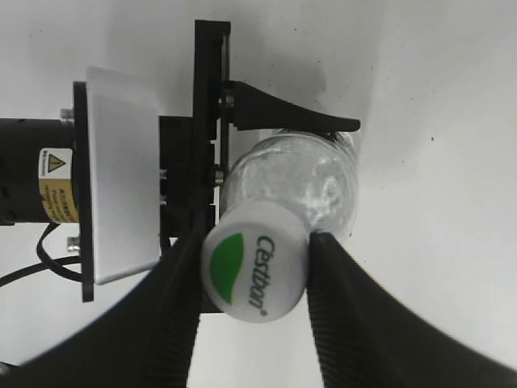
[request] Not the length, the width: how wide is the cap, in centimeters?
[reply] roughly 3.0 cm
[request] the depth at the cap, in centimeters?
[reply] Depth: 10.8 cm.
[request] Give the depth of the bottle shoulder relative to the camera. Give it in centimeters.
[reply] Somewhere near 16.8 cm.
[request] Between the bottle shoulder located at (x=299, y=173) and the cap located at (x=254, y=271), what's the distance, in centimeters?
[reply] My estimate is 6.9 cm.
